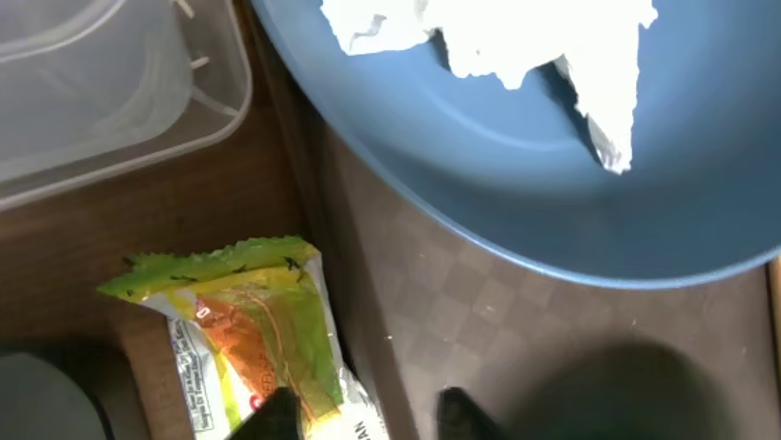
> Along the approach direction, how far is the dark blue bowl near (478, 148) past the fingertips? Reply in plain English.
For the fingertips to be even with the dark blue bowl near (478, 148), the arm must advance 7.6 centimetres.
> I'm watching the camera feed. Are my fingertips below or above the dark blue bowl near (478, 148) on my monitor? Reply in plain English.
In the picture, the fingertips are below the dark blue bowl near (478, 148).
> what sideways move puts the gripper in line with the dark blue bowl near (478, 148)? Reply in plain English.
The horizontal offset in the image from the tool tip to the dark blue bowl near (478, 148) is 3.7 centimetres right.
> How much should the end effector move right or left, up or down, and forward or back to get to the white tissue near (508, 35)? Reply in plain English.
Relative to the jaws and in their own frame, the white tissue near (508, 35) is 4.1 centimetres right, 7.1 centimetres up and 7.0 centimetres forward.
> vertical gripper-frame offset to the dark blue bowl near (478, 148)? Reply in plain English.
Viewed through the wrist-mounted camera, the dark blue bowl near (478, 148) is displaced vertically from the gripper's boresight by 3.8 centimetres up.
